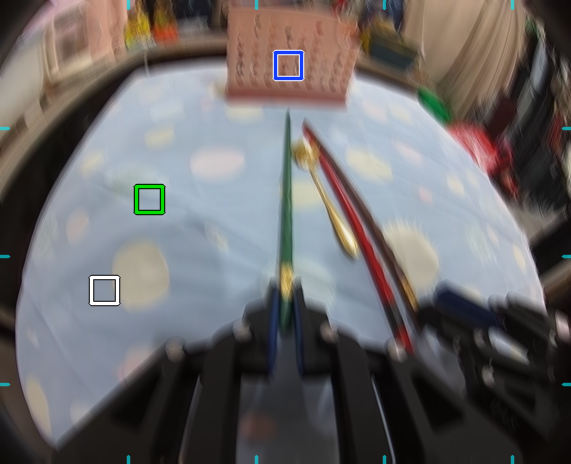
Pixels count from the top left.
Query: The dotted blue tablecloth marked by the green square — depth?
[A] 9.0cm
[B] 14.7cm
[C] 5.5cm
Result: [B]
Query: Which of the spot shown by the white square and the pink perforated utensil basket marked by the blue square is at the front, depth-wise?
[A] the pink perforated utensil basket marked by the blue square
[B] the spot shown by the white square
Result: [B]
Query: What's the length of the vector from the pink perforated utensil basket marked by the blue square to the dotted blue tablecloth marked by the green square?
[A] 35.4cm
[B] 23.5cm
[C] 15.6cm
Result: [B]
